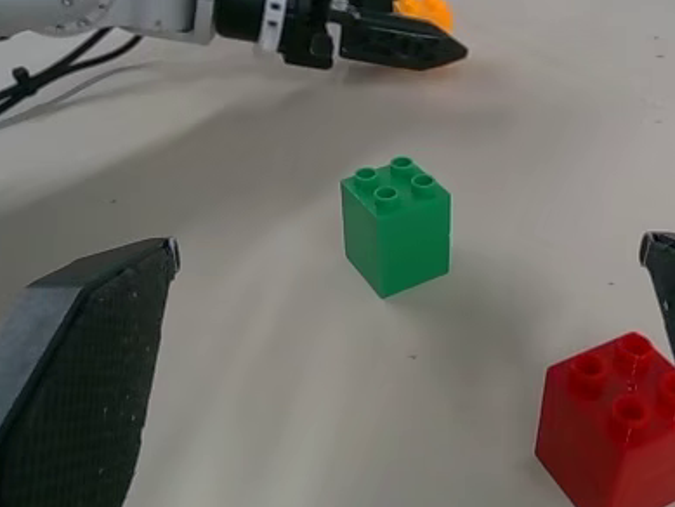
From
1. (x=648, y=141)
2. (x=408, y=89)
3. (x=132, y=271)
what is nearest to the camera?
(x=132, y=271)

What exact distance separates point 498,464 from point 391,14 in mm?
288

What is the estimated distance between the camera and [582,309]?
0.253 meters

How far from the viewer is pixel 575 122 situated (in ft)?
1.209

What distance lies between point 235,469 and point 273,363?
0.142ft

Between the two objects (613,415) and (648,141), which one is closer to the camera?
(613,415)

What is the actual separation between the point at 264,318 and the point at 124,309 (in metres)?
0.184

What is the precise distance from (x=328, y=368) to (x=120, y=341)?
0.541ft

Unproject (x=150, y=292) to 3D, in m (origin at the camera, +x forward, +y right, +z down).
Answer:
(0.094, -0.025, 0.005)

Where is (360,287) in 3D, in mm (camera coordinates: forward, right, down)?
(277, 9, 13)

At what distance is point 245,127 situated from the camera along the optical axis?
39.6 centimetres

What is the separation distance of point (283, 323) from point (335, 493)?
0.077 m

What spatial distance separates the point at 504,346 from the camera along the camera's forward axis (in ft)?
0.799

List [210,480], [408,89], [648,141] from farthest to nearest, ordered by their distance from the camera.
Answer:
[408,89] → [648,141] → [210,480]

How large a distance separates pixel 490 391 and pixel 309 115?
0.226m

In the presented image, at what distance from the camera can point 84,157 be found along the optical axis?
38.4cm

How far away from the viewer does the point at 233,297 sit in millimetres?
280

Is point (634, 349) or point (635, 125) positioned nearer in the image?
point (634, 349)

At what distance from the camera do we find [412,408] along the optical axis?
8.90 inches

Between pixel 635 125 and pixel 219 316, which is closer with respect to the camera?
pixel 219 316

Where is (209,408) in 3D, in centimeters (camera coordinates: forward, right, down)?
(23.5, -4.3, 5.1)

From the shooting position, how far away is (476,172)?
13.18 inches

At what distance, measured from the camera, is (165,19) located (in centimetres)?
36.6
